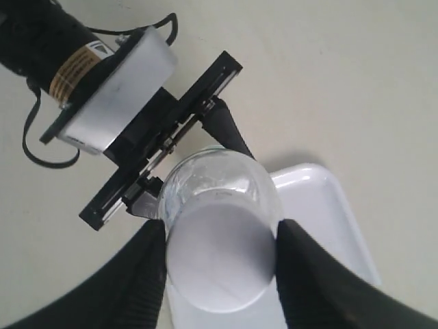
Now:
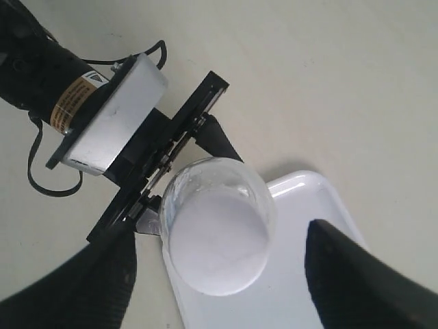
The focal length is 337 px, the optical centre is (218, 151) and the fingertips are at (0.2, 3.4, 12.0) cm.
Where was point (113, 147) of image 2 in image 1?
[113, 126]
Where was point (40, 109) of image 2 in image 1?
[39, 77]
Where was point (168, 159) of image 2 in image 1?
[172, 142]
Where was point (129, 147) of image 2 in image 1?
[131, 126]
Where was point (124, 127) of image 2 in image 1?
[128, 106]
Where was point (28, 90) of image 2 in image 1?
[27, 54]
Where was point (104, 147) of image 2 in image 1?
[104, 125]
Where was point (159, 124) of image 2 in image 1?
[165, 104]
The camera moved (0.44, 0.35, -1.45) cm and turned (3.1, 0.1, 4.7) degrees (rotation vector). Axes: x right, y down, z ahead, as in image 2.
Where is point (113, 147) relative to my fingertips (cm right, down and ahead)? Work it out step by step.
In image 1: (113, 126)
Lens distortion: small
With the camera's turn undone = (113, 126) rotated by (-3.1, -0.1, -4.7) degrees = (112, 153)
Parallax in y = 153 - 147 = 6 px, too small to triangulate
Depth: about 18.6 cm
Right of the camera = (x - centre x) * depth / focal length = (113 - 218) * 18.6 / 337 = -5.8 cm
Down from the camera = (y - centre y) * depth / focal length = (147 - 151) * 18.6 / 337 = -0.2 cm
Offset = (right, down, depth) - fingertips = (-5.8, -0.2, 18.6) - (0.2, 3.4, 12.0) = (-6.0, -3.6, 6.6) cm
Would closing now pinch that exact spot? no
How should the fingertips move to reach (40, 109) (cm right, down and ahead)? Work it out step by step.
In image 1: (39, 77)
Lens distortion: small
With the camera's turn undone = (39, 77) rotated by (-3.1, -0.1, -4.7) degrees = (35, 111)
Parallax in x = 35 - 40 = -5 px, too small to triangulate
Depth: about 25.0 cm
Right of the camera = (x - centre x) * depth / focal length = (40 - 218) * 25.0 / 337 = -13.2 cm
Down from the camera = (y - centre y) * depth / focal length = (109 - 151) * 25.0 / 337 = -3.1 cm
Offset = (right, down, depth) - fingertips = (-13.2, -3.1, 25.0) - (0.2, 3.4, 12.0) = (-13.4, -6.5, 13.0) cm
Would closing now pinch that exact spot? no
